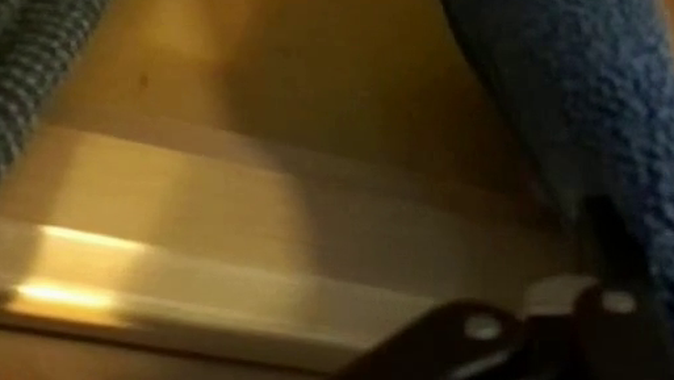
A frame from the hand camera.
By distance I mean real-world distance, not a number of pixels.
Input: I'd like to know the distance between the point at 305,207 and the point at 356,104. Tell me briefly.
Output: 6.0 centimeters or so.
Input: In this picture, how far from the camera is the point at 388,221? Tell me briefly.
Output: I'd say 20.2 centimeters.
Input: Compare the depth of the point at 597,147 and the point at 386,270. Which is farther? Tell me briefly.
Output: It would be the point at 386,270.
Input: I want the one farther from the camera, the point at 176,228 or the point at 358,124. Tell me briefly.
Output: That would be the point at 358,124.
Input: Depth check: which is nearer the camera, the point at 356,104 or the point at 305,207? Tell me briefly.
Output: The point at 305,207, I think.
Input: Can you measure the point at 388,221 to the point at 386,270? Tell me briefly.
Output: Just about 1.3 centimeters.
